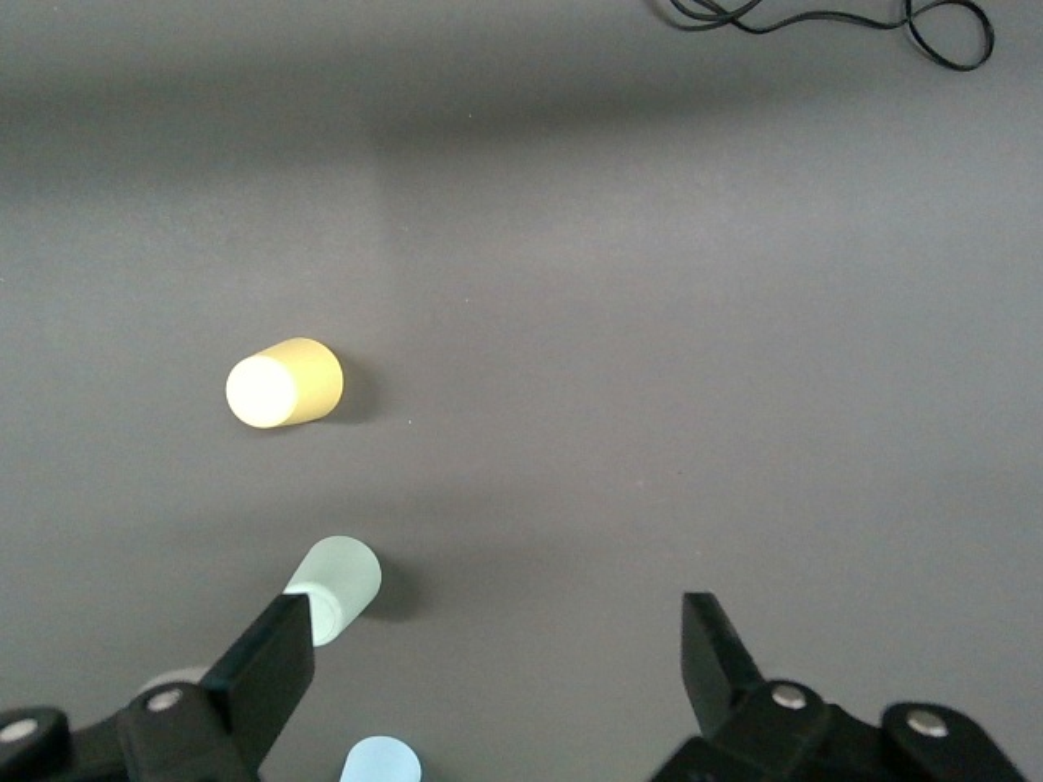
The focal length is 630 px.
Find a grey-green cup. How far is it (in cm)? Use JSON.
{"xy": [334, 587], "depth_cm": 52.5}
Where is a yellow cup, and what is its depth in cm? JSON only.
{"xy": [287, 382], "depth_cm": 48.9}
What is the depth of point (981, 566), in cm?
57.8
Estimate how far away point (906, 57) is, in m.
0.52
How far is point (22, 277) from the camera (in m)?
0.57
